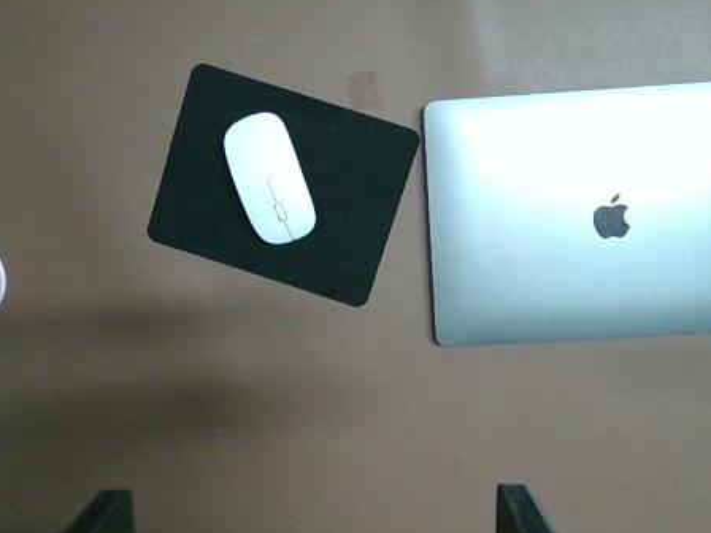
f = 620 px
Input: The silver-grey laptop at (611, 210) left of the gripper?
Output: Nope.
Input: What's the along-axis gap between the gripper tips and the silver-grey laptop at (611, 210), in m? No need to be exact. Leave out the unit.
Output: 0.36
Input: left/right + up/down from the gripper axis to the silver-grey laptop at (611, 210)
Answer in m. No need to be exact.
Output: right: 0.22 / up: 0.08
